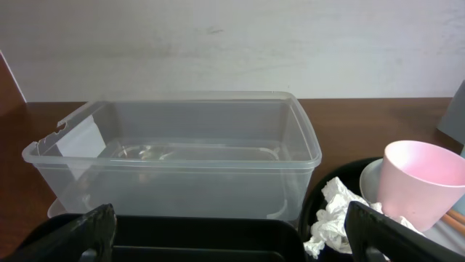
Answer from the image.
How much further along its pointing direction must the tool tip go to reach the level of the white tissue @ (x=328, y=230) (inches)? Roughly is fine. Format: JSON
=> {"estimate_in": 4}
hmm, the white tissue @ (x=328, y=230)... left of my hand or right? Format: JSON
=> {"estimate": "right"}
